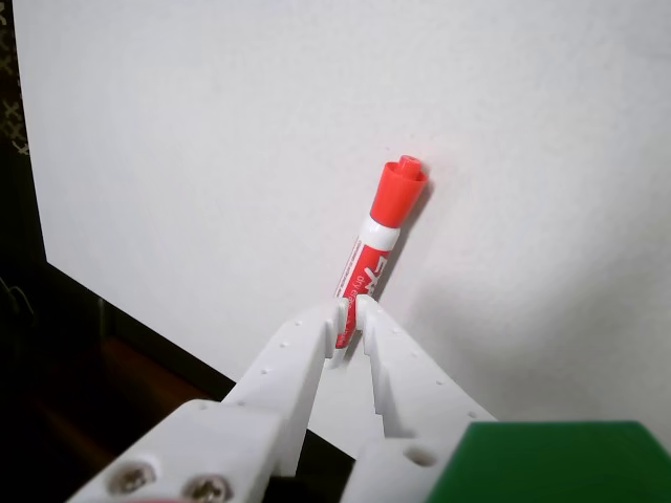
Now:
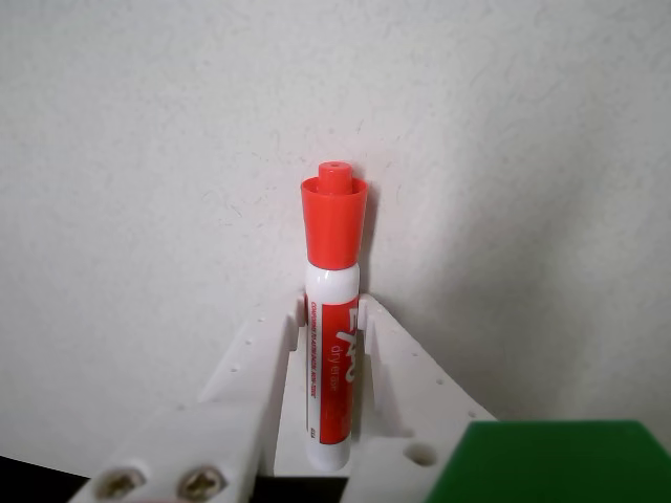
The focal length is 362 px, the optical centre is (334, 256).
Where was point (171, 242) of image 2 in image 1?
[282, 180]
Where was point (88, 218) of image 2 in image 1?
[236, 147]
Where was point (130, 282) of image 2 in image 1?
[246, 199]
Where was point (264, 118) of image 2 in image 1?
[373, 115]
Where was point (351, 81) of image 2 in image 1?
[438, 106]
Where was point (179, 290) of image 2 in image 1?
[275, 215]
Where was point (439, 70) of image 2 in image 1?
[499, 115]
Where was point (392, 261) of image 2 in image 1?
[427, 238]
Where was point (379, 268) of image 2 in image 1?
[415, 240]
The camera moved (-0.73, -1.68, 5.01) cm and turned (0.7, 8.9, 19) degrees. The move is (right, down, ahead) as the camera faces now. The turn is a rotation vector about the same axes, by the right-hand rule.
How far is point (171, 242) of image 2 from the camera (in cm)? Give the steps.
In image 1: (282, 180)
Lens distortion: small
Corrected for the turn = (282, 180) rotated by (-0.7, -8.9, -19) degrees = (202, 213)
Disparity in x = 202 − 171 = 31 px
Pixels from centre = 202 − 334 = -132 px
Depth = (focal length × move right − pixels from centre × move ahead) ÷ disparity = (362 × (-0.73) − (-132) × 5.01) ÷ 31 = (-264.26 − (-661.32)) ÷ 31 = 397.06 ÷ 31 = 12.8 cm
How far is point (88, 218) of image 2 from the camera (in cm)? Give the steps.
In image 1: (236, 147)
Lens distortion: small
Corrected for the turn = (236, 147) rotated by (-0.7, -8.9, -19) degrees = (142, 195)
Disparity in x = 142 − 88 = 54 px
Pixels from centre = 142 − 334 = -192 px
Depth = (focal length × move right − pixels from centre × move ahead) ÷ disparity = (362 × (-0.73) − (-192) × 5.01) ÷ 54 = (-264.26 − (-961.92)) ÷ 54 = 697.66 ÷ 54 = 12.9 cm
